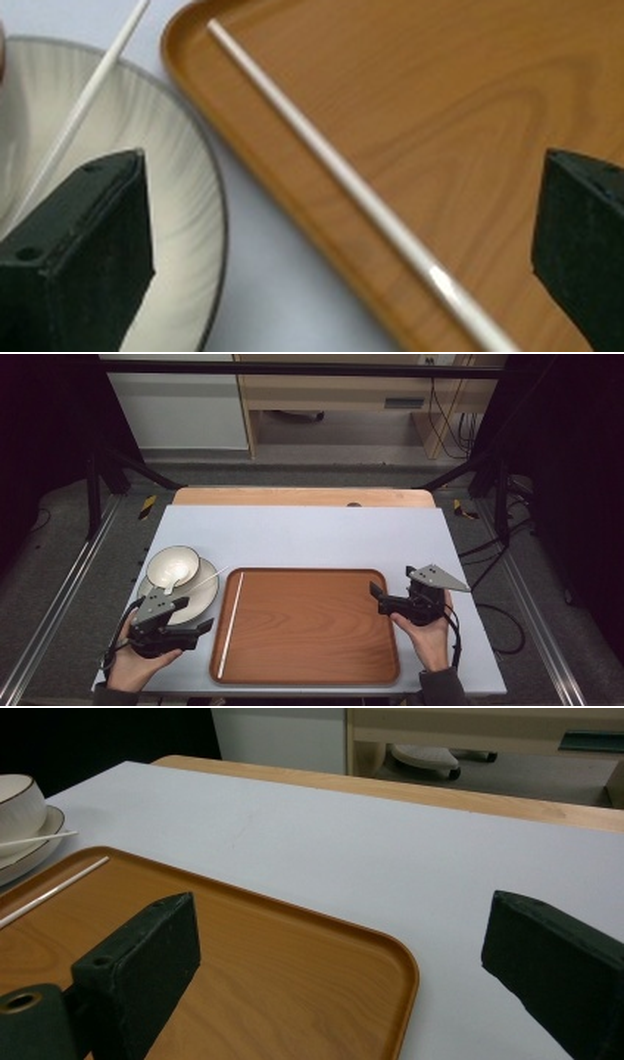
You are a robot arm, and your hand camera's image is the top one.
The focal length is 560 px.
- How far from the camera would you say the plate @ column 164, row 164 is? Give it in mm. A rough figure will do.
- 192 mm
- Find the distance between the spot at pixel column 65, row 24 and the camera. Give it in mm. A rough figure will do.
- 249 mm
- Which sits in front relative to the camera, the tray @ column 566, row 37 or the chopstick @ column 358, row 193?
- the chopstick
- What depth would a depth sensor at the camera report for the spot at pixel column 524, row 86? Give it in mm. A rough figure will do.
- 236 mm
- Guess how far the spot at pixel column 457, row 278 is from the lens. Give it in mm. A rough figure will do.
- 186 mm
